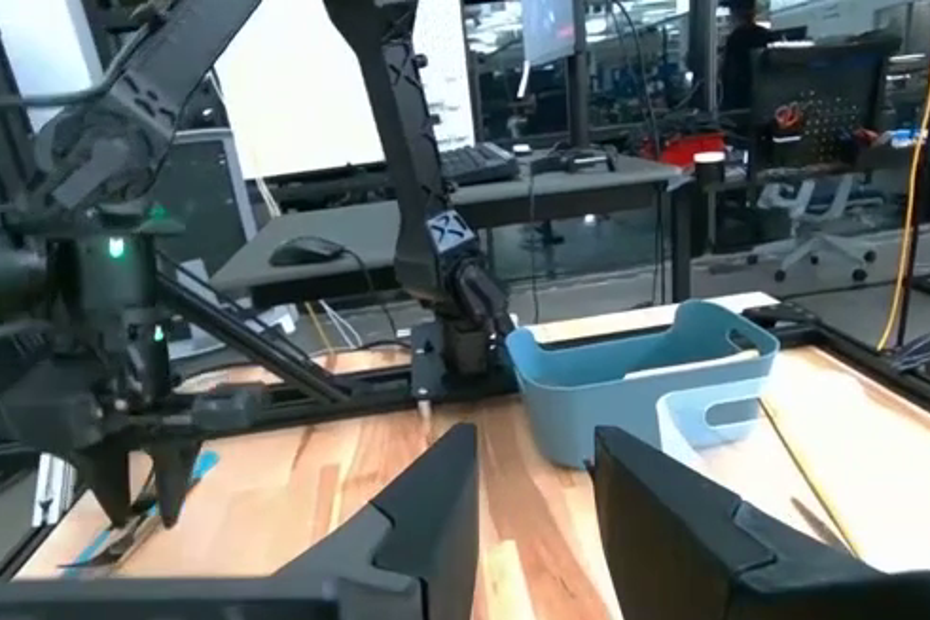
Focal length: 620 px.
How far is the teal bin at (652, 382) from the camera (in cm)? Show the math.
Physical span ~ 18.9 cm
Opposite edges: (525, 402), (772, 362)
Apparent span = sqrt((772 - 525)**2 + (402 - 362)**2) = 250 px
Distance from the camera = focal length * physical span / apparent span = 620 * 18.9 / 250 = 46.9 cm
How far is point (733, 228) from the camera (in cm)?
352.6
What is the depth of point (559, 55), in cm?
107.0
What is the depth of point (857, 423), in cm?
50.8
